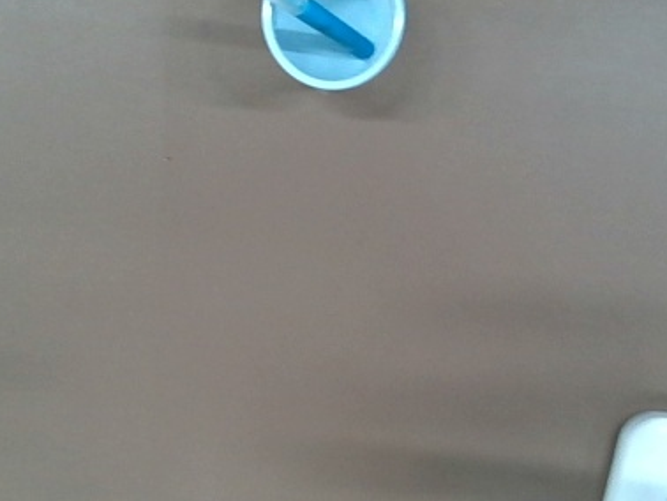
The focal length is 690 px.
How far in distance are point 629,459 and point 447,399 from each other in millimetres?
173

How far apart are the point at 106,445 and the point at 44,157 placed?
25.5 centimetres

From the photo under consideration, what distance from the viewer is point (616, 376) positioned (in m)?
0.610

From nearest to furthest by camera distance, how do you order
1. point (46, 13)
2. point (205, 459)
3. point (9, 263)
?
point (46, 13) < point (9, 263) < point (205, 459)

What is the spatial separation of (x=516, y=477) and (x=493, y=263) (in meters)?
0.206

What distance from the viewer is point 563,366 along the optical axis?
23.84 inches

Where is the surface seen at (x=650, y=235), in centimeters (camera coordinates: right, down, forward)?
(26.8, -1.2, 58.6)

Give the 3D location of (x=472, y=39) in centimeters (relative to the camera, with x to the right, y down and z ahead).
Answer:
(10.8, -16.4, 54.6)

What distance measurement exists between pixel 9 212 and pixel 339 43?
0.973ft

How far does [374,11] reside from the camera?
1.726ft

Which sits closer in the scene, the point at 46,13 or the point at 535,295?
the point at 46,13

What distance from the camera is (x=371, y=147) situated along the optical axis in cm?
55.8

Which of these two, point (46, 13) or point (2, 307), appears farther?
point (2, 307)

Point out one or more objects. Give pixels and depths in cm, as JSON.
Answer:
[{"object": "blue marker", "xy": [325, 20], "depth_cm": 47.4}]

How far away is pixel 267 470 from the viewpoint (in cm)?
60.8

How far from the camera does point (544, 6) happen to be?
1.784ft

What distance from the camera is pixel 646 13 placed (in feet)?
1.803

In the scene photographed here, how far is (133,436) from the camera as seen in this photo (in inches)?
23.41
